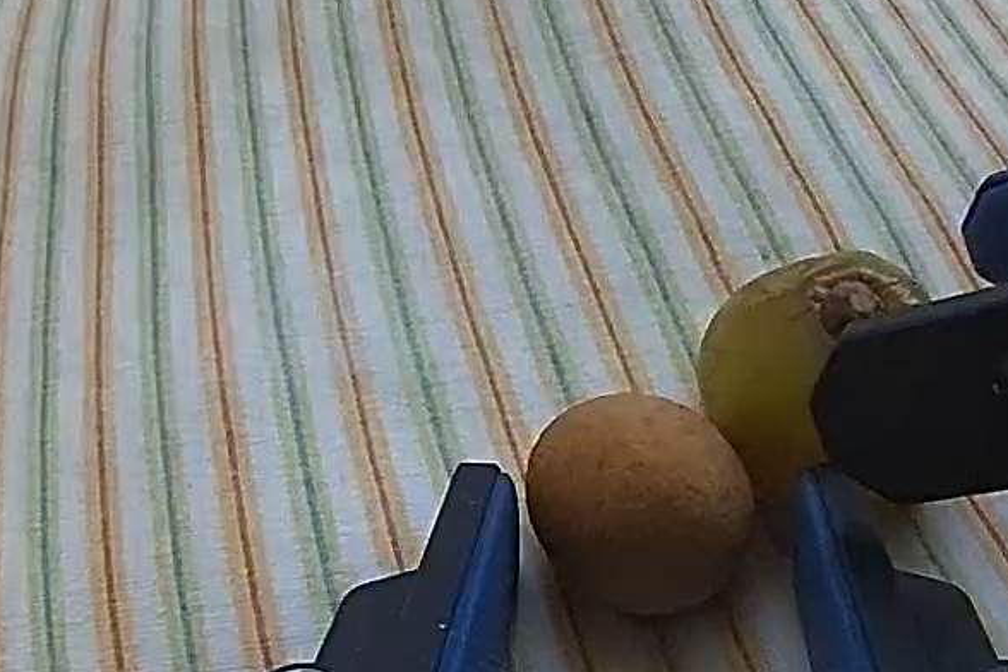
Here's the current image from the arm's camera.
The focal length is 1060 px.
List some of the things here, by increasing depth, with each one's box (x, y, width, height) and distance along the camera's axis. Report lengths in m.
- brown round fruit: [525, 393, 231, 222], 0.112 m
- green yellow fruit: [696, 250, 228, 252], 0.122 m

